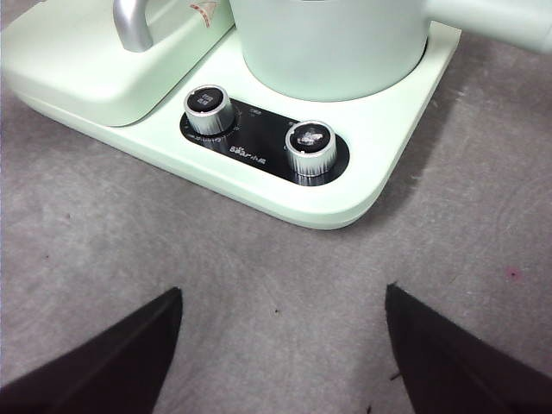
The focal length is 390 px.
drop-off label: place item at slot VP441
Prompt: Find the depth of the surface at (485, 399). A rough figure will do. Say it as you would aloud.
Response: Seven centimetres

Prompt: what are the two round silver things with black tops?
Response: they're control knobs on the front of the appliance.

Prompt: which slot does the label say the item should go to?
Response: slot VP441

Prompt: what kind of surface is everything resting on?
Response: a mottled grayish-brown surface

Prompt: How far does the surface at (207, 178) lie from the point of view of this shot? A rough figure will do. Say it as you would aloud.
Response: Twenty-eight centimetres

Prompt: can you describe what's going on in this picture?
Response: a pale mint green kitchen appliance with a pot sitting on it and a lidded section beside it is on a grayish-brown surface. its front has a black panel with two silver and black knobs. two dark gripper fingers reach in from the bottom of the frame.

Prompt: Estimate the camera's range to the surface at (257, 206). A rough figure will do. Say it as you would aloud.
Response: Twenty-eight centimetres

